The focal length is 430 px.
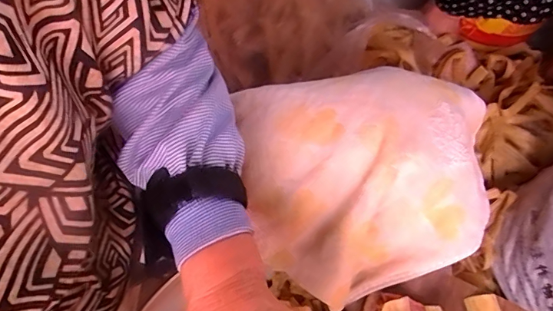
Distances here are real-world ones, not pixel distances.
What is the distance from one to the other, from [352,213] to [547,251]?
38.0cm

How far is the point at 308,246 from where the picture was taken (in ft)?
1.220

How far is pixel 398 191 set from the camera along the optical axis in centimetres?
33.1

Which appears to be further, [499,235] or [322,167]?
[499,235]

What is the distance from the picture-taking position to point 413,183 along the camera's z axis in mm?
326

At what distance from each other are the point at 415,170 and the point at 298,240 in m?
0.121

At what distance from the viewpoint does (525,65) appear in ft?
2.680

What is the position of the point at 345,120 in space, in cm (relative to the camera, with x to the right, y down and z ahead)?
(5.2, -2.7, 32.8)

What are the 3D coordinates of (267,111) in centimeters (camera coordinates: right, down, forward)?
(-0.8, -3.8, 37.0)

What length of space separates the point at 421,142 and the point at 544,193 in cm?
40.6

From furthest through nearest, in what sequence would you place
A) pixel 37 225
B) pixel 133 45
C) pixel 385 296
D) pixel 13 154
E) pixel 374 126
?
pixel 385 296 → pixel 374 126 → pixel 133 45 → pixel 37 225 → pixel 13 154

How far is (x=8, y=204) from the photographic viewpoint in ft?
0.728

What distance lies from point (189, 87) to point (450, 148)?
0.197 m

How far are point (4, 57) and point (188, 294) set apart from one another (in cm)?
16.2

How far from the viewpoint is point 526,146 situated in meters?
0.723

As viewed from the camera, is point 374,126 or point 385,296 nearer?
point 374,126

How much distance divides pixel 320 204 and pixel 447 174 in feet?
0.320

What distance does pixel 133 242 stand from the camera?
36.8 cm

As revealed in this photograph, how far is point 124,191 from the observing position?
0.369 meters

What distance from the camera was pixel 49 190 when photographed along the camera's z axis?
23.9 cm

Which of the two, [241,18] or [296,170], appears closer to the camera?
[296,170]

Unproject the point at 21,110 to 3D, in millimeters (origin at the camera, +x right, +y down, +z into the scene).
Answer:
(-125, -22, 206)

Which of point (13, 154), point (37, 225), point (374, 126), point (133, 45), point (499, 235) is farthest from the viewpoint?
point (499, 235)
